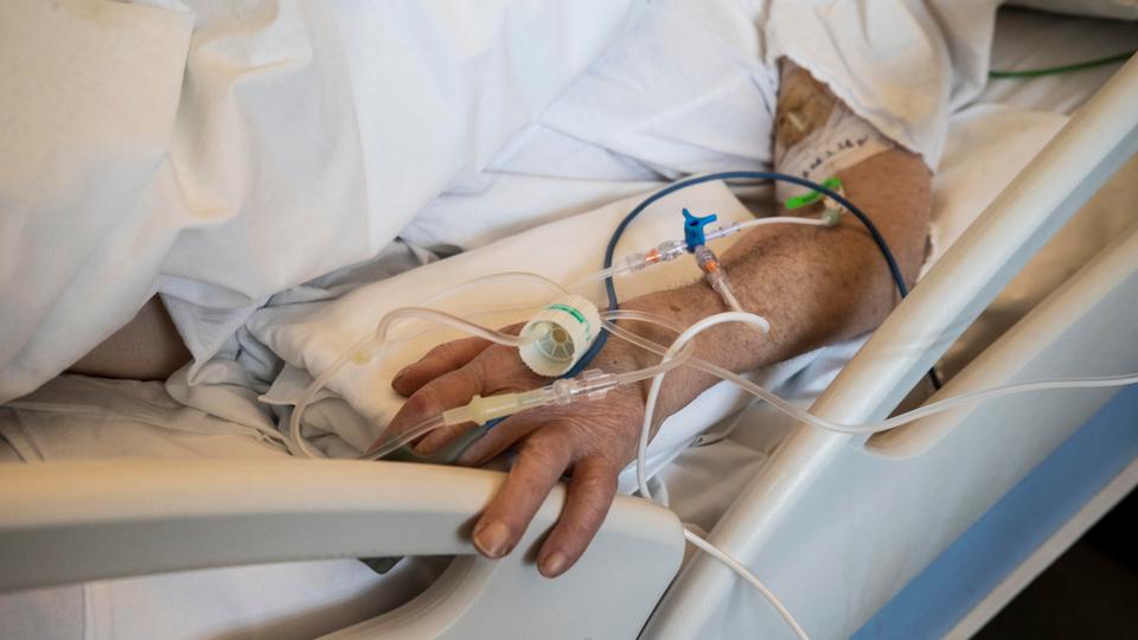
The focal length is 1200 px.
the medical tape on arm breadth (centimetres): 5.5
